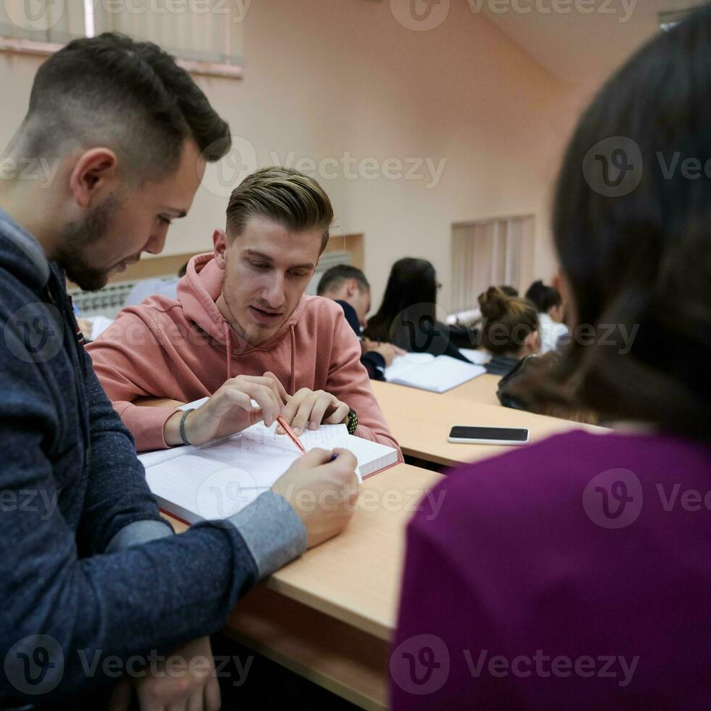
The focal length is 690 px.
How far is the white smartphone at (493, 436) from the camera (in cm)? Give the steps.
Edge pixels: (449, 433), (529, 437)
True span parallel to the image plane ~ 18.8 cm
Span in pixels = sqrt((529 - 449)**2 + (437 - 433)**2) = 80 px
Distance from the camera = focal length * true span / span in pixels = 690 * 18.8 / 80 = 162.2 cm
